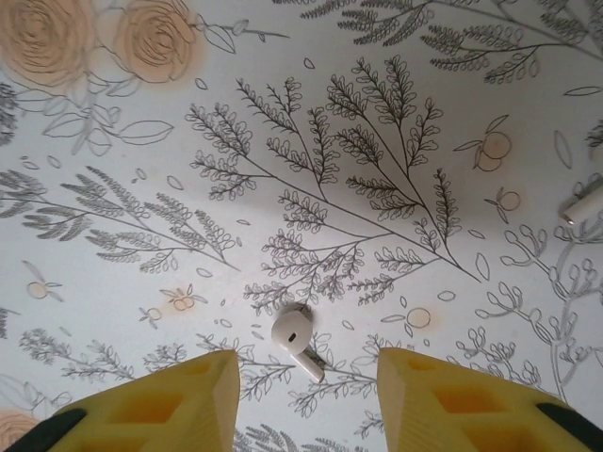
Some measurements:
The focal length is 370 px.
1. please estimate depth for the spot at (218, 66)
(Unit: inches)
about 4.9 inches
2. please estimate depth for the spot at (170, 342)
(Unit: inches)
about 6.2 inches
3. please estimate depth for the white stem at (584, 206)
(Unit: inches)
about 5.0 inches
4. please estimate depth for the spot at (345, 288)
(Unit: inches)
about 5.6 inches
5. please estimate depth for the spot at (255, 88)
(Unit: inches)
about 4.9 inches
6. please estimate depth for the spot at (212, 34)
(Unit: inches)
about 4.8 inches
7. From this vantage point, how far off is the spot at (107, 293) (inches)?
about 6.0 inches
8. Looking at this photo, what's the depth of the spot at (545, 241) (inches)?
about 5.2 inches
